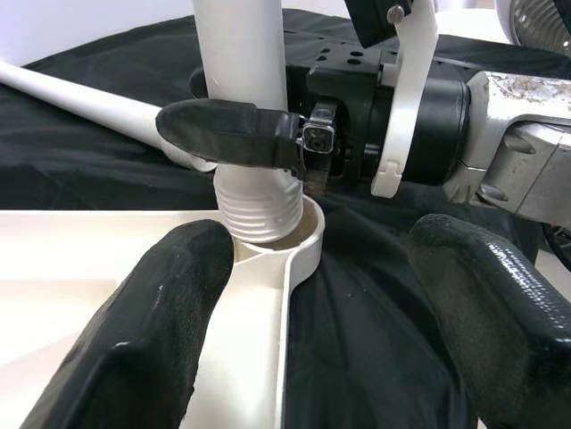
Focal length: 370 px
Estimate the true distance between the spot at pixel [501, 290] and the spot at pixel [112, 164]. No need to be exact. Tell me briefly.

Roughly 29 cm.

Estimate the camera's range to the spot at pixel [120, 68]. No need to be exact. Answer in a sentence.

That's 45 cm.

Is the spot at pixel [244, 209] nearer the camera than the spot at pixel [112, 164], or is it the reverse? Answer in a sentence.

The spot at pixel [244, 209] is nearer.

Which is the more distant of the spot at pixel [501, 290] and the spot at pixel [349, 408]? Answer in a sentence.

My answer is the spot at pixel [349, 408].

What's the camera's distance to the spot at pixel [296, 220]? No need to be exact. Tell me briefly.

20 cm.

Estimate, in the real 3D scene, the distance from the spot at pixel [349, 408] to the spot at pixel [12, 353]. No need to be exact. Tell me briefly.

Around 16 cm, point to point.

